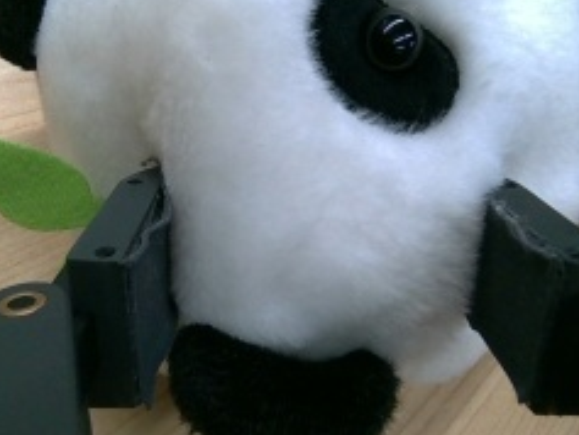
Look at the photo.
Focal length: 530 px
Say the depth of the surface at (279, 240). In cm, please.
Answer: The camera is 9.1 cm from the surface at (279, 240).
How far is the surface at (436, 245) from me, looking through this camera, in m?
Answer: About 0.089 m.
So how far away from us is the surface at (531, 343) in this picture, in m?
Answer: 0.074 m from the camera.
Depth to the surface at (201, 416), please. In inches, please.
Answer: Roughly 3.5 in.
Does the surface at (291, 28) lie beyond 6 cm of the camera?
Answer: yep
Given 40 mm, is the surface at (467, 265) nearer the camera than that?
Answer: nope
